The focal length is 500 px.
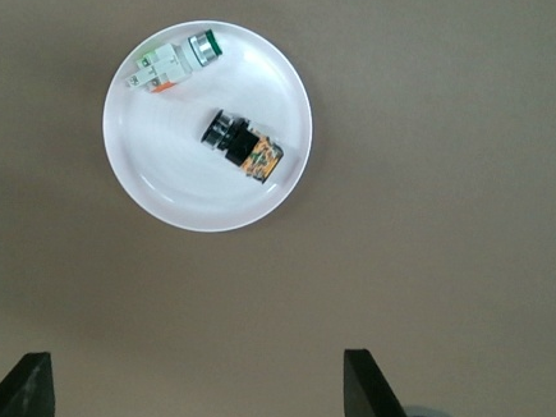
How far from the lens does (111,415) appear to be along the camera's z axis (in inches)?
20.62

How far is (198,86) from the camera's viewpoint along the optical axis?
42.9cm

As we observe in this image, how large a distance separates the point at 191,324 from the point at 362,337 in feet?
0.550

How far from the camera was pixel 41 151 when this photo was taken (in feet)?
1.470

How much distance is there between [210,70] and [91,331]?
29.0 centimetres

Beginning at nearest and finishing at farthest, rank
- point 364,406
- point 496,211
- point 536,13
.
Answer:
point 364,406
point 536,13
point 496,211

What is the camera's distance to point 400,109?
43.6cm

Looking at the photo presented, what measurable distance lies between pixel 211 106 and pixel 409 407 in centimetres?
35.3

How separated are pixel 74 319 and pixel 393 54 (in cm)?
39.8

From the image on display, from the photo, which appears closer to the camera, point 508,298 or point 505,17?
point 505,17

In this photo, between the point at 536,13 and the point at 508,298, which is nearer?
the point at 536,13

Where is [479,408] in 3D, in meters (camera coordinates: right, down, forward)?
(0.196, 0.195, 0.514)

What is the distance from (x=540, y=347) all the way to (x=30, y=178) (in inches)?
20.09

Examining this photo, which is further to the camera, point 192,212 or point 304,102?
point 192,212

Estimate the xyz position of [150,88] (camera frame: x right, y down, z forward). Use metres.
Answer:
(-0.108, -0.101, 0.404)

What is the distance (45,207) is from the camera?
463 mm

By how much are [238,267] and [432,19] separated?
0.278m

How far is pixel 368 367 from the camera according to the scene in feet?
0.452

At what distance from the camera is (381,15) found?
1.364ft

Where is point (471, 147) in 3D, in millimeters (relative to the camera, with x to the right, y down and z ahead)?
(167, -53, 445)

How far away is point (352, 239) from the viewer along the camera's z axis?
0.469 m

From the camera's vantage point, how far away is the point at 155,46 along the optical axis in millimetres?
411

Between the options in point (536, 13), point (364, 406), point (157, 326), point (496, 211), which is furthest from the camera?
point (157, 326)
